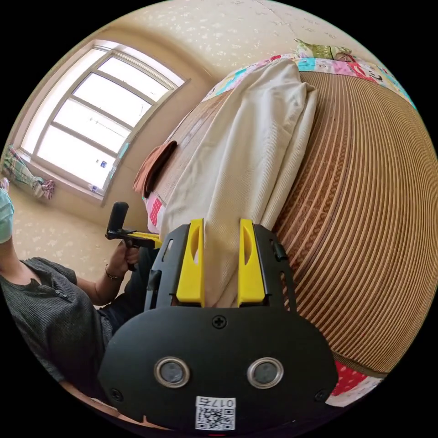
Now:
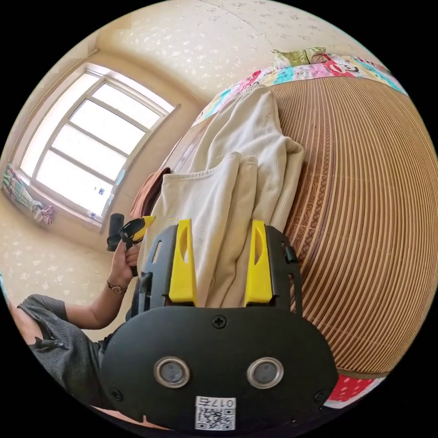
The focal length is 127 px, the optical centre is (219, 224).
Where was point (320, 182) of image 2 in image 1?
[334, 171]
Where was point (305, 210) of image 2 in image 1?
[318, 194]
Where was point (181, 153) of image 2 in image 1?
[189, 128]
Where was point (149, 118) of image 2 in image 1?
[157, 91]
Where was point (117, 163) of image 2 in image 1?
[121, 136]
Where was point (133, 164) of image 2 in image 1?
[137, 137]
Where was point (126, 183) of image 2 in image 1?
[129, 156]
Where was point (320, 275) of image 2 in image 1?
[327, 258]
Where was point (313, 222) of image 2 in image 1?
[325, 207]
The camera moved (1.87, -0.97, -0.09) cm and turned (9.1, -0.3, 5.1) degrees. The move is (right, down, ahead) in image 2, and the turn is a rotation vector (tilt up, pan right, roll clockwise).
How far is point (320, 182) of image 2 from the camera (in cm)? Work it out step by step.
In image 1: (334, 171)
Lens distortion: too large to triangulate
Depth ≈ 13.6 cm
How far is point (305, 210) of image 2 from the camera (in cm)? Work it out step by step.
In image 1: (318, 194)
Lens distortion: too large to triangulate
Depth ≈ 14.1 cm
